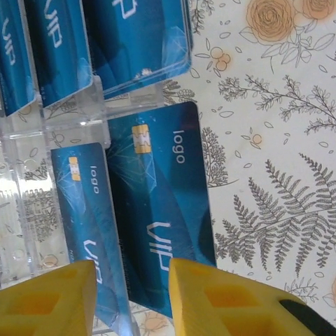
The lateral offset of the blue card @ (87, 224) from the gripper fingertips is 2.0 cm to the left.
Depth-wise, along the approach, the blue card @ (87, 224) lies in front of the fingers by 3.0 cm.
